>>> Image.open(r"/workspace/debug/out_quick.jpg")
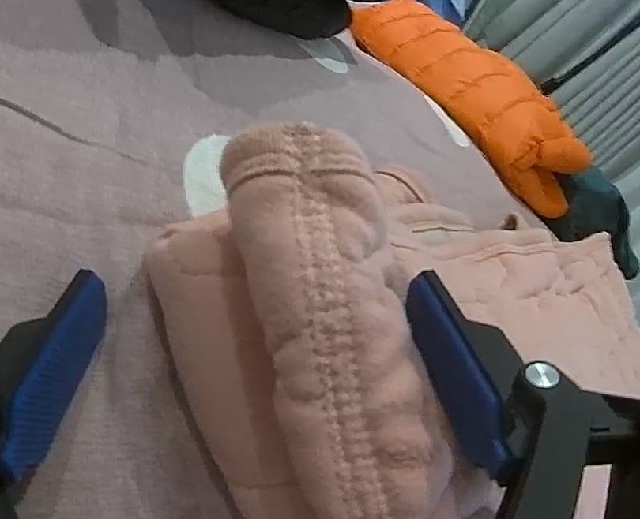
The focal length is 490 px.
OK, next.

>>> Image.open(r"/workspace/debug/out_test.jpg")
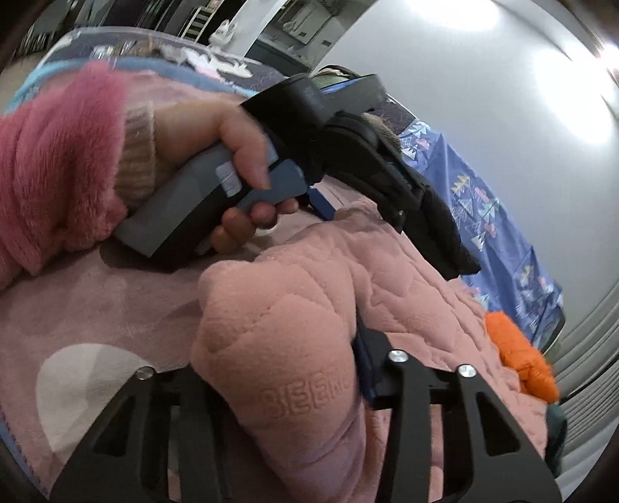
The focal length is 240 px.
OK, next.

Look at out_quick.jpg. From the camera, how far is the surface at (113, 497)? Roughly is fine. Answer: 93mm
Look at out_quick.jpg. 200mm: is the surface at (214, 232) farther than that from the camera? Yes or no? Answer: no
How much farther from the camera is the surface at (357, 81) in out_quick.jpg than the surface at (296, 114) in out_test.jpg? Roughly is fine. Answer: 206mm
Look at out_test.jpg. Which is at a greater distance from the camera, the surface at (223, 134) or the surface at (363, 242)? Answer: the surface at (363, 242)
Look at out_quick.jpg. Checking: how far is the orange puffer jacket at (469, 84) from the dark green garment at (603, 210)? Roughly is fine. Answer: 283mm
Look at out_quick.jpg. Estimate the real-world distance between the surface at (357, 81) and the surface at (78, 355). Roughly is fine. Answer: 293mm
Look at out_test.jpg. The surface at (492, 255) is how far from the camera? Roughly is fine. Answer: 899mm
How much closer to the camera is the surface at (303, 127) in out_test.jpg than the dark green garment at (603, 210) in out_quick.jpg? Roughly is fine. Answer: 476mm
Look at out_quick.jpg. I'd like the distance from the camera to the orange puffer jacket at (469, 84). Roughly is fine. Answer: 530mm
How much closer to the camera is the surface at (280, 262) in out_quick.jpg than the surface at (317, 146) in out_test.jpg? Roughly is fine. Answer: 51mm
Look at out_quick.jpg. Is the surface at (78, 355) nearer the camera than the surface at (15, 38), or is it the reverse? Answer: the surface at (78, 355)
